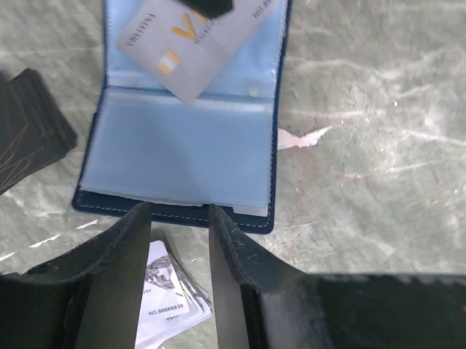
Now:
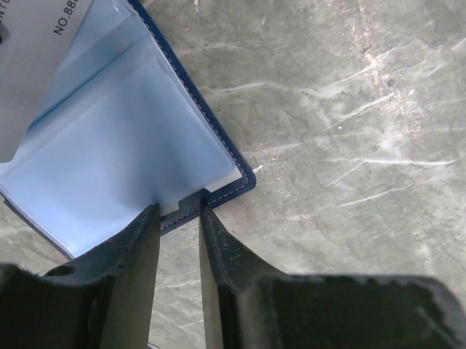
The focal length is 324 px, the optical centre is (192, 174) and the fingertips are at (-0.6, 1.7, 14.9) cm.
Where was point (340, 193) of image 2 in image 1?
[390, 158]
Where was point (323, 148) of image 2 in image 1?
[381, 118]
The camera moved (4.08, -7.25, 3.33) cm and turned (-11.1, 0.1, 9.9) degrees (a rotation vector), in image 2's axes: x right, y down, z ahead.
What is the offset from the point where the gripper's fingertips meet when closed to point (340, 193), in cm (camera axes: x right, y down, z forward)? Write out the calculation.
In image 1: (390, 158)
Lens distortion: small
Corrected for the turn = (390, 158) rotated by (11.1, -0.1, -9.9) degrees = (386, 58)
Shift in y = 58 - 193 = -135 px
Pixels from centre = 58 - 174 = -116 px
Depth = (focal length × move down - pixels from centre × move ahead) / shift = (324 × (-7.25) - (-116) × 3.33) / (-135) = (-2349 - (-386.28)) / (-135) = -1962.72 / (-135) = 14.5 cm
Right of the camera = (x - centre x) × depth / focal length = (340 - 192) × 14.5 / 324 = 6.6 cm
Down from the camera = (y - centre y) × depth / focal length = (193 - 174) × 14.5 / 324 = 0.9 cm
Offset = (right, down, depth) - fingertips = (6.6, 0.9, 14.5) - (-0.6, 1.7, 14.9) = (7.2, -0.8, -0.4) cm
Is that point where the fingertips would close? no
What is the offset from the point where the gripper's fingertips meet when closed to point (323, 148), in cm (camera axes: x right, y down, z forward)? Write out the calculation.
In image 1: (381, 118)
Lens distortion: small
Corrected for the turn = (381, 118) rotated by (11.1, -0.1, -9.9) degrees = (374, 16)
Shift in y = 16 - 148 = -132 px
Pixels from centre = 16 - 174 = -158 px
Depth = (focal length × move down - pixels from centre × move ahead) / shift = (324 × (-7.25) - (-158) × 3.33) / (-132) = (-2349 - (-526.14)) / (-132) = -1822.86 / (-132) = 13.8 cm
Right of the camera = (x - centre x) × depth / focal length = (323 - 192) × 13.8 / 324 = 5.6 cm
Down from the camera = (y - centre y) × depth / focal length = (148 - 174) × 13.8 / 324 = -1.1 cm
Offset = (right, down, depth) - fingertips = (5.6, -1.1, 13.8) - (-0.6, 1.7, 14.9) = (6.2, -2.8, -1.1) cm
Is that point where the fingertips would close? no
